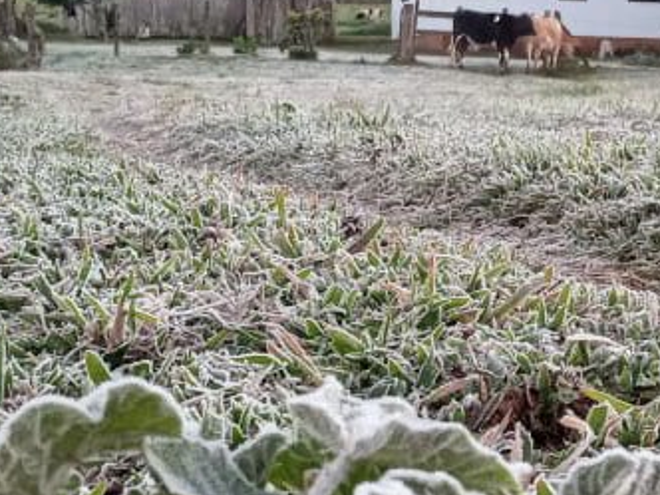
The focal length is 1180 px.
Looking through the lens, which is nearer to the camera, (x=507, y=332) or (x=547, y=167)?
(x=507, y=332)

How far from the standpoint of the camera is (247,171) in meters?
6.63

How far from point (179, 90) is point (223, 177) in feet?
24.6

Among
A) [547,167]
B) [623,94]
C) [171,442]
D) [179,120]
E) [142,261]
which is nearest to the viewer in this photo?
[171,442]

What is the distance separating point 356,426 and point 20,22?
2414 centimetres

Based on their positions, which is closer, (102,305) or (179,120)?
(102,305)

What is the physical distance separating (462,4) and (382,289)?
92.9 ft

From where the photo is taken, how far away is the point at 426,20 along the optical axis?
30453mm

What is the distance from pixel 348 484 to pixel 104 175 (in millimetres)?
4178

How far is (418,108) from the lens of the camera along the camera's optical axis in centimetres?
1007

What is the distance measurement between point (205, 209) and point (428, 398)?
2147 millimetres

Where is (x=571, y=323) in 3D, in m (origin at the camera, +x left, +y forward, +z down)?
(-0.56, 2.70, 0.17)

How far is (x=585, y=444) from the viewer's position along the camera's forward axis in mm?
1831

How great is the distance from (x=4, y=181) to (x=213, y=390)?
2.85 m

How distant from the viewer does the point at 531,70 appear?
21.0 meters

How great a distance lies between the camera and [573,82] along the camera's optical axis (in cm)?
1664

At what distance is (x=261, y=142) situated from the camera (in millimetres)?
7237

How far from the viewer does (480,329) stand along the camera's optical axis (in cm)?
261

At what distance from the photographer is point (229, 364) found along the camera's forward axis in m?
2.44

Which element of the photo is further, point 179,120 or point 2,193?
point 179,120

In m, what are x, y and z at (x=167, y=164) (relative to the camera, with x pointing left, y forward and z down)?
(0.87, 6.65, -0.45)

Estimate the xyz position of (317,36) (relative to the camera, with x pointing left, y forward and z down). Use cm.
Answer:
(28, 3027, -527)

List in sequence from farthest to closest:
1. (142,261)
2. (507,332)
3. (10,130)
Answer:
(10,130) > (142,261) > (507,332)
